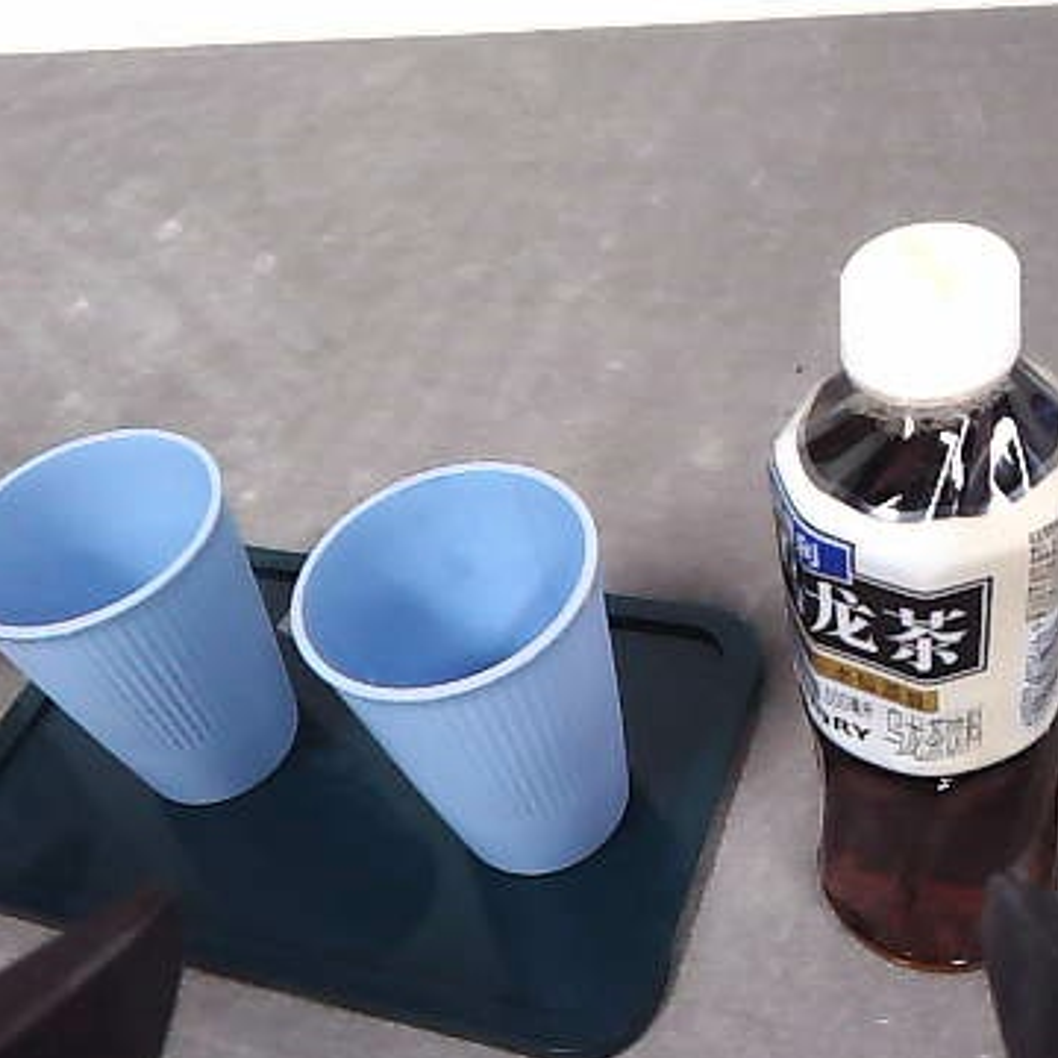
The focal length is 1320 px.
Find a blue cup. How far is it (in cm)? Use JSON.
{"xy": [98, 562], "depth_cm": 42.4}
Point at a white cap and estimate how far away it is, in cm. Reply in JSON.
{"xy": [933, 286], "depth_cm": 22.8}
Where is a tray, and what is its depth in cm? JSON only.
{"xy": [327, 889], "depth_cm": 41.0}
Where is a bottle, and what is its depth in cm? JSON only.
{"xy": [933, 468], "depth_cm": 23.7}
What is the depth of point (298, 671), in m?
0.47
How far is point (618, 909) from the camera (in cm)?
38.5
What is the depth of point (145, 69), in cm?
82.1
